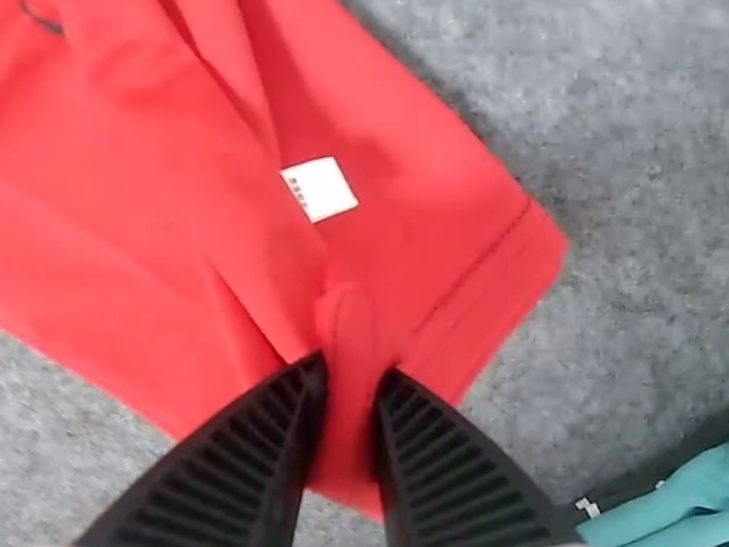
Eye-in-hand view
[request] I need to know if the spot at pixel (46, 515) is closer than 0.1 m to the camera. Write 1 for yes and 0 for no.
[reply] 0
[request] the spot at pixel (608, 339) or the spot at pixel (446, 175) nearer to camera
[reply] spot at pixel (446, 175)
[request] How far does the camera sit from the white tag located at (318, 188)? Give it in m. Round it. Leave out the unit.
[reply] 0.18
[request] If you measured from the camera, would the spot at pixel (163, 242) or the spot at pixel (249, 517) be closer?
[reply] spot at pixel (249, 517)
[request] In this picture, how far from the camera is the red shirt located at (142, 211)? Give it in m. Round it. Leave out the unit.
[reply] 0.19
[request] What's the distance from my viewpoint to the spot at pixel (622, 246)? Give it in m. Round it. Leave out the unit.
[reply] 0.20
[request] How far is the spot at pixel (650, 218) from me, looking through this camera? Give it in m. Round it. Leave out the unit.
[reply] 0.20
